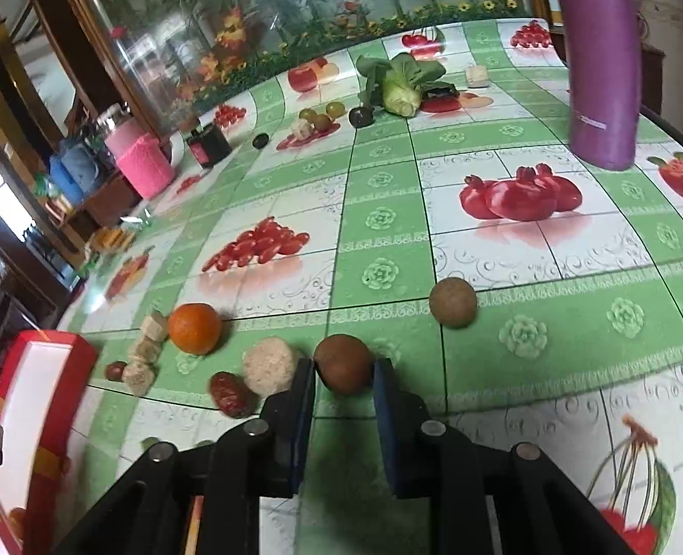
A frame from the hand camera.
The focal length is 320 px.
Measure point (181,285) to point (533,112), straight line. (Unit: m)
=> 0.378 meters
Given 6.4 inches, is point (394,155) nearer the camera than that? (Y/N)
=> N
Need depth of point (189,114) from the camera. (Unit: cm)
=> 118.1 centimeters
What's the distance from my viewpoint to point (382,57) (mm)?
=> 416 millimeters
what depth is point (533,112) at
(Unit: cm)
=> 25.0 centimeters
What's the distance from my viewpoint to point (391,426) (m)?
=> 0.079 meters
